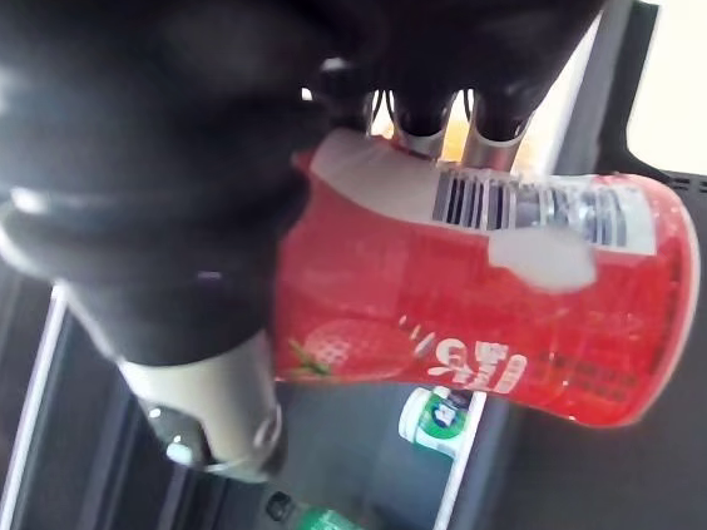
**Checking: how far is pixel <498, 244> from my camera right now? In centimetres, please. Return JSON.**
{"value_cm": 8.8}

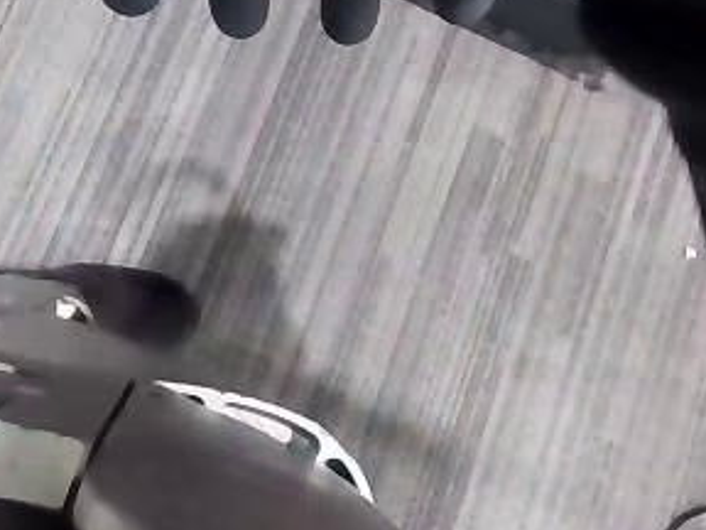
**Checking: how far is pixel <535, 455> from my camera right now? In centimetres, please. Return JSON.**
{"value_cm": 65.5}

